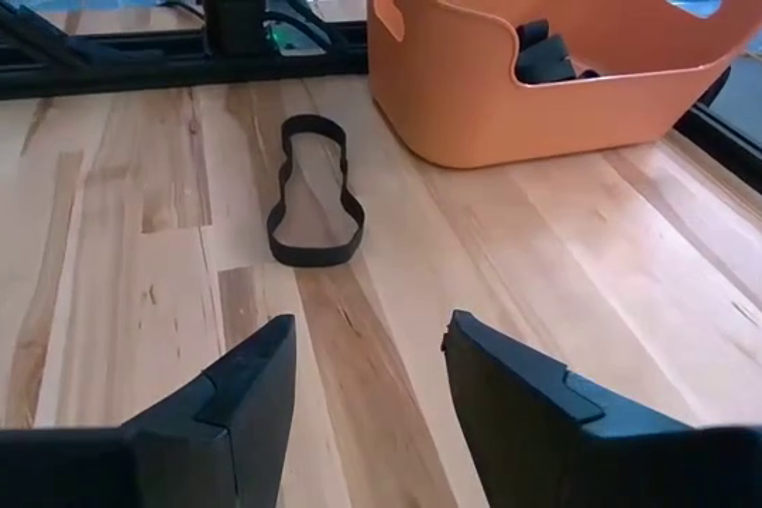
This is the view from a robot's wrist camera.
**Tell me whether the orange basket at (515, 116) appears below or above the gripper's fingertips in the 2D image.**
In the 2D image, the orange basket at (515, 116) is above the gripper's fingertips.

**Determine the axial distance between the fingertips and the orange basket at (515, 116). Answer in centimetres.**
About 22.3 cm.

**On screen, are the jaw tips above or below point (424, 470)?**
The jaw tips appear above point (424, 470) in the photo.

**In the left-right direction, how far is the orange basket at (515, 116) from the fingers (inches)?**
4.4 in to the right, more or less.

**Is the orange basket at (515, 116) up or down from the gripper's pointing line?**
Move up.

